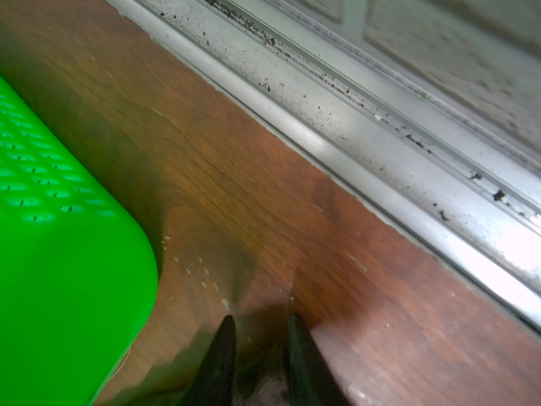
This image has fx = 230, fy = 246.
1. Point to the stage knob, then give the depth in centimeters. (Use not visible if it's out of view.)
not visible
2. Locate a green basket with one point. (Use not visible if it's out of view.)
[20, 210]
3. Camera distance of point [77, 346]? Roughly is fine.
Approximately 7 centimeters.
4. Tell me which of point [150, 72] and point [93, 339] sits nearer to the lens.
Point [93, 339].
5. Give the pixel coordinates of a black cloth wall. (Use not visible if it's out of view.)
not visible
